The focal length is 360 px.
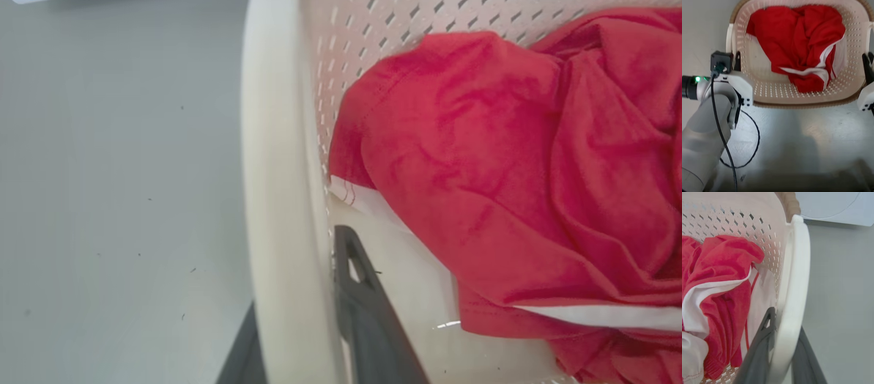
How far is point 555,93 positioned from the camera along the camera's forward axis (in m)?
0.206

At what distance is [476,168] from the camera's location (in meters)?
0.208

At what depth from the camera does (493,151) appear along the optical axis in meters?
0.209

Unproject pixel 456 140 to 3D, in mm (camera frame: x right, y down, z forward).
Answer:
(66, -29, 210)

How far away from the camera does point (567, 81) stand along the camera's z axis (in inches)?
7.92

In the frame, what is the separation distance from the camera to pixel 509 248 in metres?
0.190

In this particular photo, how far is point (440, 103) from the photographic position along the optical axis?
0.209 m

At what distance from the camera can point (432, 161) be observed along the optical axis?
0.204 metres

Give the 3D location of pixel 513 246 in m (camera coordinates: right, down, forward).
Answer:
(0.091, 0.029, 0.191)

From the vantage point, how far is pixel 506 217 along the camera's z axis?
196 mm

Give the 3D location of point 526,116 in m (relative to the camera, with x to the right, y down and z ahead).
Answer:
(0.107, -0.043, 0.211)

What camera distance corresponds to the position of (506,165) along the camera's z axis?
0.208m
